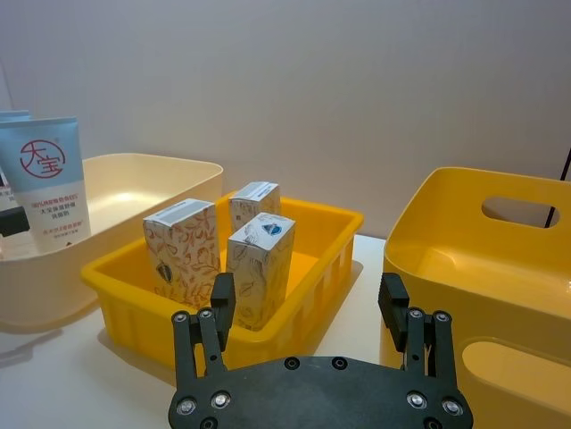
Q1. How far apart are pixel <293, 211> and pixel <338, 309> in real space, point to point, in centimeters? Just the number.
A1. 13.8

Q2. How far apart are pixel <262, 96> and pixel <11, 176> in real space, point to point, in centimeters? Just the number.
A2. 31.9

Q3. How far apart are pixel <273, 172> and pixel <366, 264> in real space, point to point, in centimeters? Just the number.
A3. 20.5

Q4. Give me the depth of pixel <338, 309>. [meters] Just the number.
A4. 0.364

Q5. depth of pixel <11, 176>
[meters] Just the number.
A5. 0.331

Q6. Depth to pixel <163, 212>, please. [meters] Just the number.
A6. 0.321

